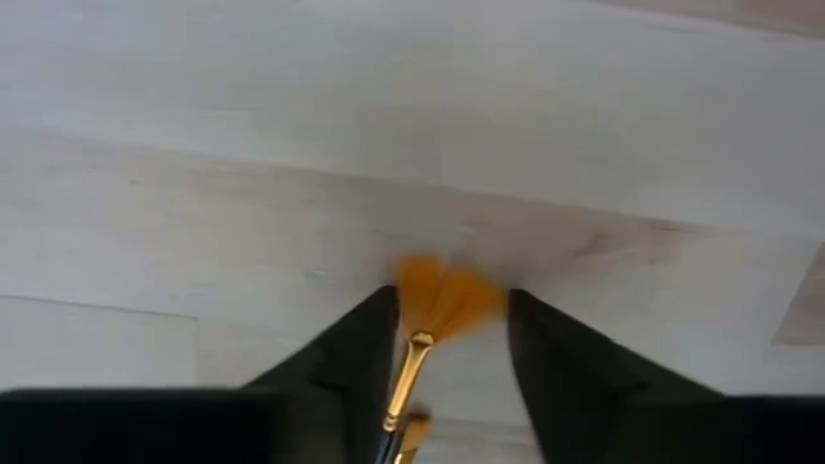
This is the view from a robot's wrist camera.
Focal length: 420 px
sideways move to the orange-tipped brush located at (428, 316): left by 0.7 cm
